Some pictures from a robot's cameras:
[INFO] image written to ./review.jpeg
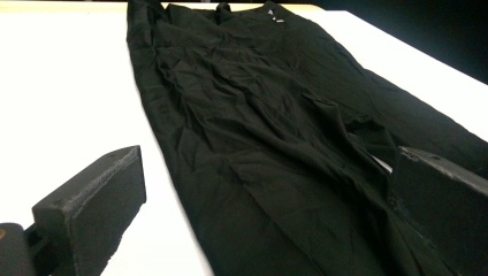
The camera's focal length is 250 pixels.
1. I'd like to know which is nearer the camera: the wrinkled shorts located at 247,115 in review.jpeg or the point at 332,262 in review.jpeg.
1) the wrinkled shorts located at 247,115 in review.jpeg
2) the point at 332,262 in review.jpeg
2
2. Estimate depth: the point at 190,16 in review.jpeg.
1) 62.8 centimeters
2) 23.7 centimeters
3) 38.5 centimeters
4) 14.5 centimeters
3
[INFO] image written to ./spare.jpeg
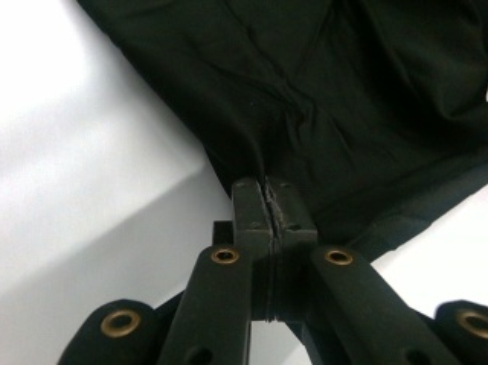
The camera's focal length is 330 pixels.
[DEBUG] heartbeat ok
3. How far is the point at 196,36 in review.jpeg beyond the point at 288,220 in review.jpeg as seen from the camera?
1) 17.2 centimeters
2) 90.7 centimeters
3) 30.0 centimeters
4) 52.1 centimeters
1
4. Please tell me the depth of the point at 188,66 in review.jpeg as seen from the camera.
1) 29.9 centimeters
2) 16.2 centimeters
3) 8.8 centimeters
1
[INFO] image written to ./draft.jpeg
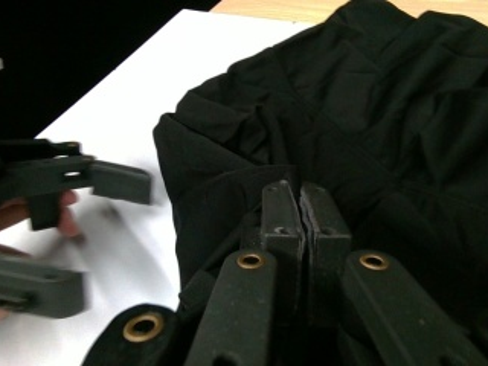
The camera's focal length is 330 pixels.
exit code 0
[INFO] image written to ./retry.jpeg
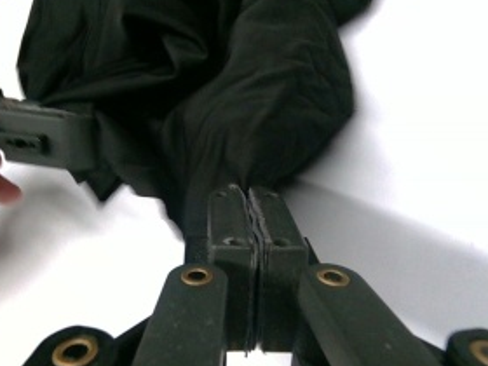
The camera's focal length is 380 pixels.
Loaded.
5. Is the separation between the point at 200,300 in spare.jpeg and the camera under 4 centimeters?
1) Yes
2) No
2
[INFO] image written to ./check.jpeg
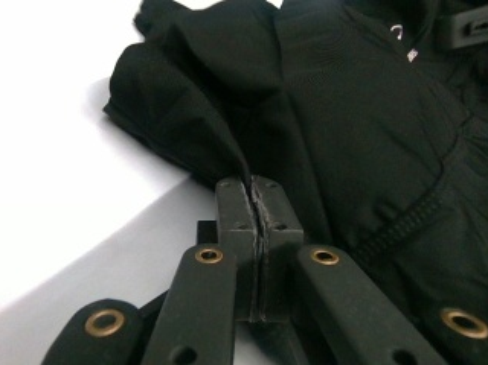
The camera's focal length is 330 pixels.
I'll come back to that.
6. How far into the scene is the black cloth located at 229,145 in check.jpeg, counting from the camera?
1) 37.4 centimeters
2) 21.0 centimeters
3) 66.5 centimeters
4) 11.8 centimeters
4
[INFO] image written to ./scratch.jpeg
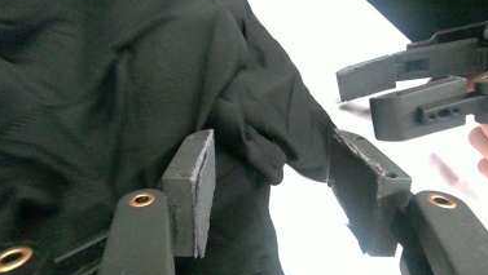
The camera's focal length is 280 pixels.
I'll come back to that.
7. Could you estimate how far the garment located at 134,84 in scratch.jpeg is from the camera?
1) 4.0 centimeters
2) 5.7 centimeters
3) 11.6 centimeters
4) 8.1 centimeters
3
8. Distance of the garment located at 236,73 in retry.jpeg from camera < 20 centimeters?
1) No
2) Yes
2
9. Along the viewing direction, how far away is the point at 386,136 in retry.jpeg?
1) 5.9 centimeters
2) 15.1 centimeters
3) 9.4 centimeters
2
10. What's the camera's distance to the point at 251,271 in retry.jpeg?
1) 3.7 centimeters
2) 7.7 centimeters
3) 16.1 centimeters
2
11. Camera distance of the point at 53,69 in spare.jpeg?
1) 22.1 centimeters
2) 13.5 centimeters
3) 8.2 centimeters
2
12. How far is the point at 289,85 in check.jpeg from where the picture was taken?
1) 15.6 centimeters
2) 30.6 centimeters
1
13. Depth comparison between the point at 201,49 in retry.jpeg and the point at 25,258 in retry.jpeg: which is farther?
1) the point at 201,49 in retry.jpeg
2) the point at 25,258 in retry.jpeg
2
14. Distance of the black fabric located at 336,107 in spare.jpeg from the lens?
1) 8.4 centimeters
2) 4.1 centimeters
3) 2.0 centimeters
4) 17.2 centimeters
4
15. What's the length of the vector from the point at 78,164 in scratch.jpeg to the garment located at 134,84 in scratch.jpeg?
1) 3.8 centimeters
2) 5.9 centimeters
1
